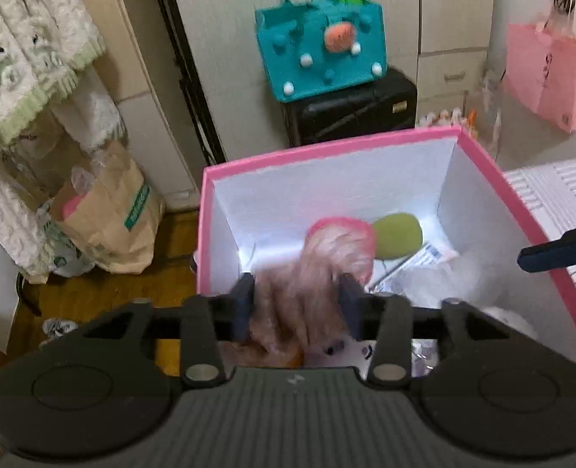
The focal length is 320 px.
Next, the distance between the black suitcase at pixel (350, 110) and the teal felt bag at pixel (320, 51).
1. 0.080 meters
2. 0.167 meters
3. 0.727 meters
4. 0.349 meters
2
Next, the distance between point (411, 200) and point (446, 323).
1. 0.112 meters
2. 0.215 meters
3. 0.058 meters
2
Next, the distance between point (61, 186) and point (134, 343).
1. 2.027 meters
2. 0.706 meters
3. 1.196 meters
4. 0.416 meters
3
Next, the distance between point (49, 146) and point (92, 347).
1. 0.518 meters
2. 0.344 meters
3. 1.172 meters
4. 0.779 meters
3
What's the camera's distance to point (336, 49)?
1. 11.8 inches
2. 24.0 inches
2
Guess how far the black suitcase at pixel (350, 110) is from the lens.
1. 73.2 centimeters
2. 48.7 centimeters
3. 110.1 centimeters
1
